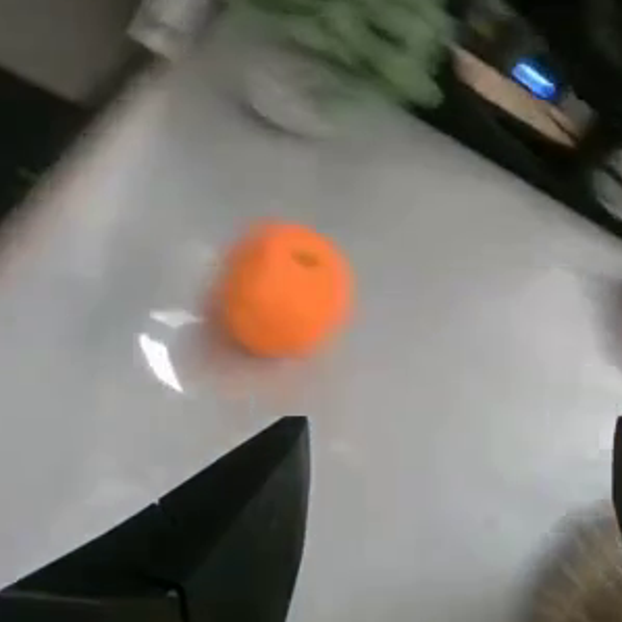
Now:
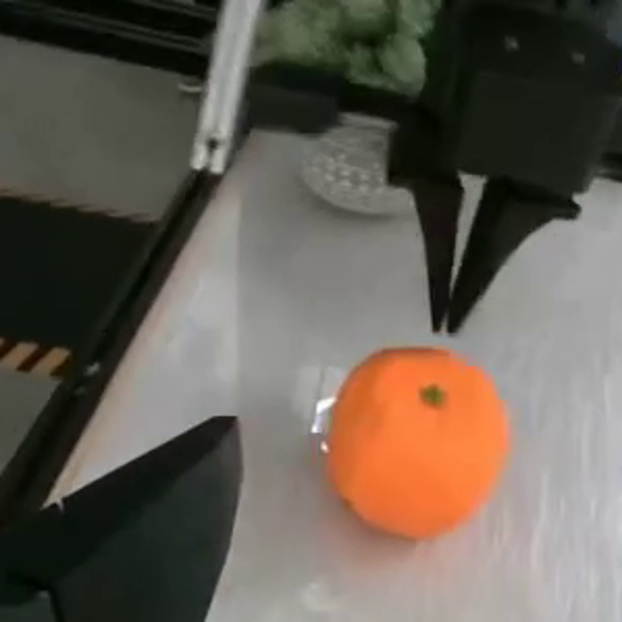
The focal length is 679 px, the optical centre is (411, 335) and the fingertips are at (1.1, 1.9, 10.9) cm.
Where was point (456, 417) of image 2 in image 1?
[318, 274]
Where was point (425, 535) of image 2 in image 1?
[276, 356]
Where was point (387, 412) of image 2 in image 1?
[270, 261]
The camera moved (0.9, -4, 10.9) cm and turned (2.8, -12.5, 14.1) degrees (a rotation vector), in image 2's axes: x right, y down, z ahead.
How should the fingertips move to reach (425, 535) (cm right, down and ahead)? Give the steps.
Same point in image 1: (276, 356)
Lens distortion: small
Without the rotation = (276, 356) rotated by (-2.8, 12.5, -14.1) degrees = (437, 402)
Disparity in y = 402 − 535 = -133 px
Pixels from centre = 402 − 335 = 67 px
Depth = (focal length × move down − pixels from centre × move ahead) / disparity = (679 × (-4) − 67 × 10.9) / (-133) = (-2716 − 730.3) / (-133) = -3446.3 / (-133) = 25.9 cm
Right of the camera = (x − centre x) × depth / focal length = (425 − 411) × 25.9 / 679 = 0.5 cm
Down from the camera = (y − centre y) × depth / focal length = (535 − 335) × 25.9 / 679 = 7.6 cm
From the fingertips = (right, down, depth) − fingertips = (0.5, 7.6, 25.9) − (1.1, 1.9, 10.9) = (-0.6, 5.7, 15.0) cm
Between the fingers? no
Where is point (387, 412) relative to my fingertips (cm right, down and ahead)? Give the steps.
Same point in image 1: (270, 261)
Lens distortion: small
Without the rotation = (270, 261) rotated by (-2.8, 12.5, -14.1) degrees = (410, 313)
Disparity in y = 313 − 412 = -99 px
Pixels from centre = 313 − 335 = -22 px
Depth = (focal length × move down − pixels from centre × move ahead) / disparity = (679 × (-4) − (-22) × 10.9) / (-99) = (-2716 − (-239.8)) / (-99) = -2476.2 / (-99) = 25.0 cm
Right of the camera = (x − centre x) × depth / focal length = (387 − 411) × 25.0 / 679 = -0.9 cm
Down from the camera = (y − centre y) × depth / focal length = (412 − 335) × 25.0 / 679 = 2.8 cm
From the fingertips = (right, down, depth) − fingertips = (-0.9, 2.8, 25.0) − (1.1, 1.9, 10.9) = (-2.0, 0.9, 14.1) cm
Between the fingers? no
